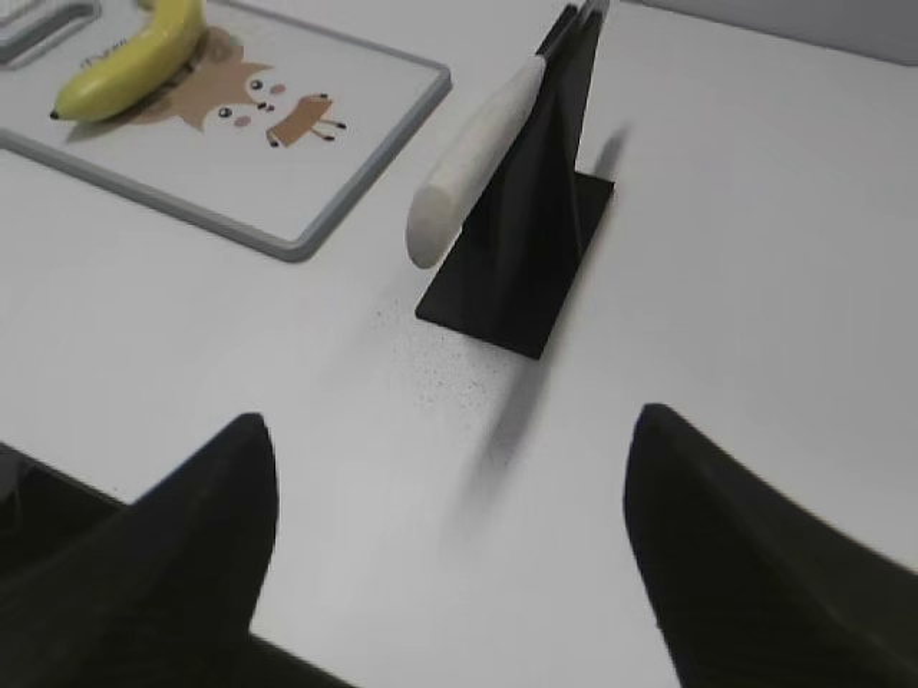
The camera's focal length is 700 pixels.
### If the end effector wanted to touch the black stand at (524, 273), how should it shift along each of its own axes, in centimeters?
In the end effector's frame, the offset from the fingertips to the black stand at (524, 273) is 4.6 cm to the right, 7.5 cm down and 28.9 cm forward.

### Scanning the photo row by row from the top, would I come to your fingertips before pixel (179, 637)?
Yes.

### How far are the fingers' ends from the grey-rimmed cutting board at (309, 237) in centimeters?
The distance from the fingertips to the grey-rimmed cutting board is 34.0 cm.

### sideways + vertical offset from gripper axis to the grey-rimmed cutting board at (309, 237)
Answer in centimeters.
To center the grey-rimmed cutting board at (309, 237) on the tool axis, the gripper moves 8.5 cm to the left and 6.3 cm down.

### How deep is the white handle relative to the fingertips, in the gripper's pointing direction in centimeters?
The axial distance from the jaws to the white handle is 17.5 cm.

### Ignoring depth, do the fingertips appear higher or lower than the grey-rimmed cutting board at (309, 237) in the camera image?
In the camera image, the fingertips appear lower than the grey-rimmed cutting board at (309, 237).

